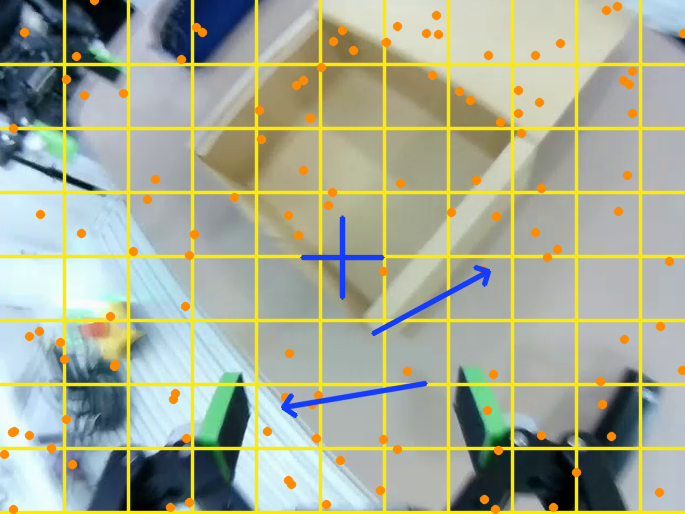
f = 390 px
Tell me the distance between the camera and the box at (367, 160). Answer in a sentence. Along the camera's viewing axis, the box at (367, 160) is 38 centimeters out.
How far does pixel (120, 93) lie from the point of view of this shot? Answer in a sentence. From the viewpoint of this photo, pixel (120, 93) is 55 centimeters away.
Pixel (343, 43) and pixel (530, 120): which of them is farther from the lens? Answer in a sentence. Depth comparison of pixel (343, 43) and pixel (530, 120): the farther is pixel (343, 43).
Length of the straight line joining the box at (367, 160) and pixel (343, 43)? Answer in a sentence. distance from the box at (367, 160) to pixel (343, 43) is roughly 13 centimeters
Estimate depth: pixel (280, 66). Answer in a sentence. Looking through the camera, pixel (280, 66) is about 34 centimeters away.
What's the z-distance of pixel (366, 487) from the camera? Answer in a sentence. From where the picture was taken, pixel (366, 487) is about 34 centimeters away.
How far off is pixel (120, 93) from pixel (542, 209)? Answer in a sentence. Measured point to point, pixel (542, 209) and pixel (120, 93) are 65 centimeters apart.
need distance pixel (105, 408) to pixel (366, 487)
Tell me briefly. Straight-line distance, pixel (105, 408) to pixel (366, 487): 56 centimeters.
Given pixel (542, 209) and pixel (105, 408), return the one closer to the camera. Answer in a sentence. Of pixel (542, 209) and pixel (105, 408), the lower depth value goes to pixel (542, 209).
